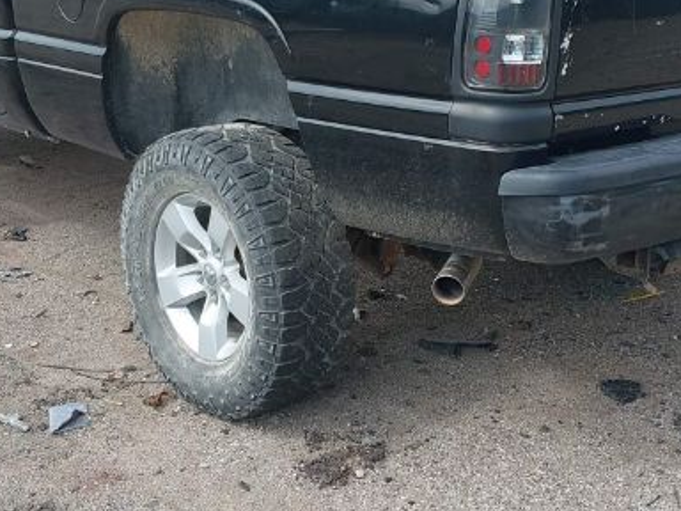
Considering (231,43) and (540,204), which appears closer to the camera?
(540,204)

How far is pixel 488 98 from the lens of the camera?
2481mm

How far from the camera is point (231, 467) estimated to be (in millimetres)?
3068

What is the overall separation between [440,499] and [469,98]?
3.43ft

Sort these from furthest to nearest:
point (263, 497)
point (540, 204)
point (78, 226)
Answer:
1. point (78, 226)
2. point (263, 497)
3. point (540, 204)

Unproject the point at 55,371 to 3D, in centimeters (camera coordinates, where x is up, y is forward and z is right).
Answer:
(-37, 362, -91)

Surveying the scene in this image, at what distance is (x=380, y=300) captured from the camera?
4.08m

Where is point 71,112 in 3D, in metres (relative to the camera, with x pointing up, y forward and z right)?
(0.48, 3.72, -0.90)

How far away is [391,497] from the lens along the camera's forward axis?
9.54 ft

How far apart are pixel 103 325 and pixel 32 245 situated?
94 cm

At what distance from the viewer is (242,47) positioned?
3193 millimetres

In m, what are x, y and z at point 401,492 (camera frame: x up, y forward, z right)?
(-0.60, 2.93, 0.16)

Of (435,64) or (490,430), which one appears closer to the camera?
(435,64)

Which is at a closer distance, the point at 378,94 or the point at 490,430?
the point at 378,94

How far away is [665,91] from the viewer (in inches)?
109

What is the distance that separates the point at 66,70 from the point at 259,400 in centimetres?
131

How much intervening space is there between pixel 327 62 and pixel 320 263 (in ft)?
1.78

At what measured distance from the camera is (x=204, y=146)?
3.08 meters

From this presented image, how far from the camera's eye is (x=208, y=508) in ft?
9.51

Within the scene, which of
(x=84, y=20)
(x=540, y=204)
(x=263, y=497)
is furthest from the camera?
(x=84, y=20)

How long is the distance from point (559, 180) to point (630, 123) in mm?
348

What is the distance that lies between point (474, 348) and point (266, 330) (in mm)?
955

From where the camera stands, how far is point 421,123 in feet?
8.52
